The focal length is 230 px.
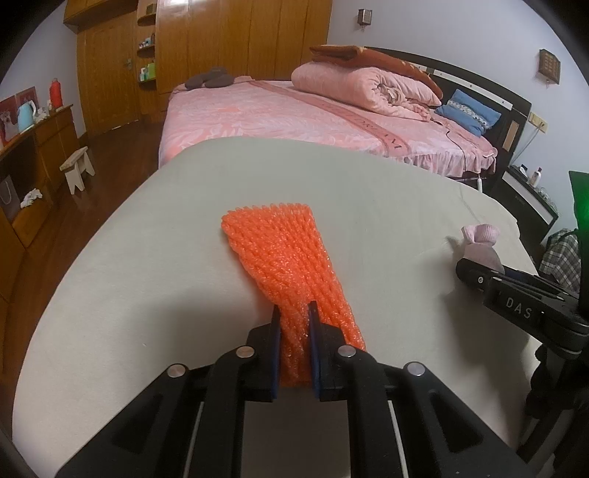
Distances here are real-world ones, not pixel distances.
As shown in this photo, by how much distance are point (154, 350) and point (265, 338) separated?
0.073 meters

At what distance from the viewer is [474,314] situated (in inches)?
5.45

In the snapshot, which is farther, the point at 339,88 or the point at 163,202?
the point at 339,88

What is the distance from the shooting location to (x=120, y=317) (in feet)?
0.365

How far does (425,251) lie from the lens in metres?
0.181

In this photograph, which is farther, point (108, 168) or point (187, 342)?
point (108, 168)

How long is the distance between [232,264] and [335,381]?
10.7 cm

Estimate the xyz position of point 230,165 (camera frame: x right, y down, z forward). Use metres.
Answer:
(-0.075, -0.100, 0.244)

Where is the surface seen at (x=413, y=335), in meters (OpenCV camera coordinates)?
(0.078, 0.056, 0.126)

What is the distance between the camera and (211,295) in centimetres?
13.4

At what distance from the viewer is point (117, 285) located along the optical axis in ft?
0.415

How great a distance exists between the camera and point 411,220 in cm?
20.9

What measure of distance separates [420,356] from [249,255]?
128mm

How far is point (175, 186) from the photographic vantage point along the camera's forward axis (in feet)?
0.689

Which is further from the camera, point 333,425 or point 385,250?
point 385,250

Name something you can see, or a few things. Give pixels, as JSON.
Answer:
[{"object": "orange foam net", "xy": [280, 254]}]

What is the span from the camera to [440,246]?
188mm

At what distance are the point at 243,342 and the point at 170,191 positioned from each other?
0.176 meters
